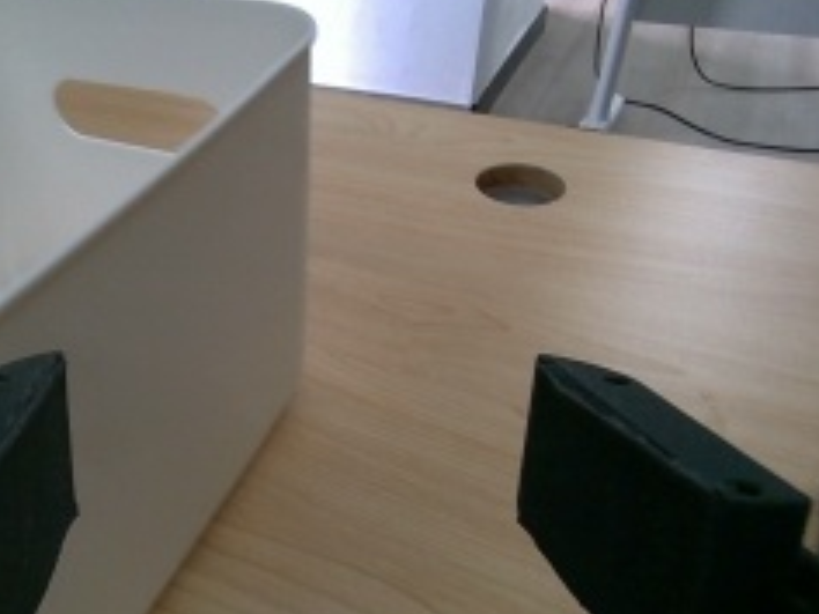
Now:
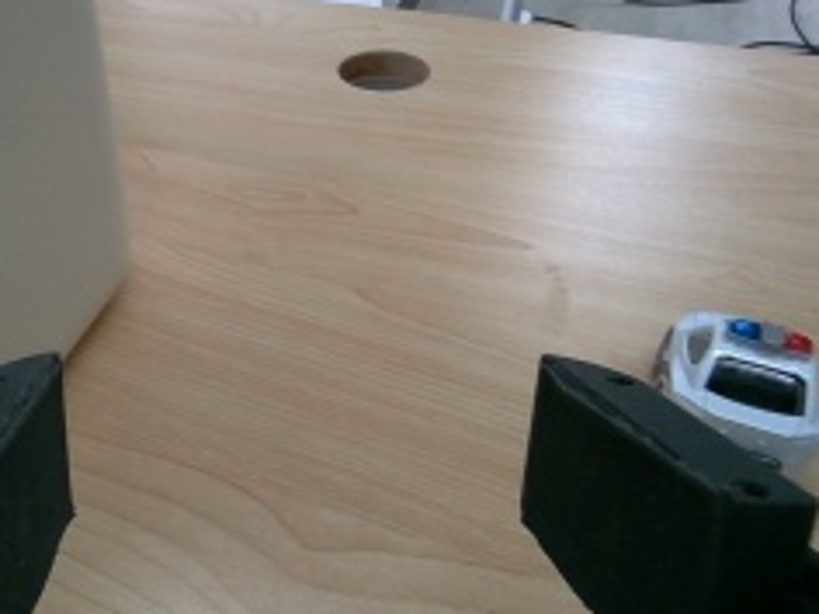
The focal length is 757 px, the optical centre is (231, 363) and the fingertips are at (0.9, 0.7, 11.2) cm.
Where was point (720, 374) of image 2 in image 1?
out of view
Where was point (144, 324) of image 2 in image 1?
[315, 430]
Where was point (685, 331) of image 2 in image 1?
out of view
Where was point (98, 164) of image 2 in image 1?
[282, 261]
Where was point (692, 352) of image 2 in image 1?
out of view
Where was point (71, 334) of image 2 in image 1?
[252, 439]
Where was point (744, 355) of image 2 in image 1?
out of view
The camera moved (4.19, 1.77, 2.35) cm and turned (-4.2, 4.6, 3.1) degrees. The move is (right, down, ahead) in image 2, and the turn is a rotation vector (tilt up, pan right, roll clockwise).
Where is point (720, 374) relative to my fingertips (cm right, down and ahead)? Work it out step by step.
Same point in image 1: out of view, so can't triangulate
Depth by eye ≈ 21.1 cm
Right of the camera ≈ 13.8 cm
Down from the camera ≈ 0.3 cm
From the fingertips = (right, down, depth) - fingertips = (13.8, 0.3, 21.1) - (0.9, 0.7, 11.2) = (12.9, -0.4, 9.9) cm
Between the fingers? no
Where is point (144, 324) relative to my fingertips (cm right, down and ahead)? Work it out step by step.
Same point in image 1: (315, 430)
Lens distortion: small
Corrected for the turn = (315, 430) rotated by (4.2, -4.6, -3.1) degrees = (256, 371)
Shift in x = 256 - 144 = 112 px
Pixels from centre = 256 - 231 = 25 px
Depth = (focal length · move right - pixels from centre · move ahead) / shift = (757 · 4.19 - 25 · 2.35) / 112 = (3171.83 - 58.75) / 112 = 3113.08 / 112 = 27.8 cm
Right of the camera = (x - centre x) · depth / focal length = (144 - 231) · 27.8 / 757 = -3.2 cm
Down from the camera = (y - centre y) · depth / focal length = (324 - 363) · 27.8 / 757 = -1.4 cm
From the fingertips = (right, down, depth) - fingertips = (-3.2, -1.4, 27.8) - (0.9, 0.7, 11.2) = (-4.1, -2.1, 16.6) cm
Between the fingers? no
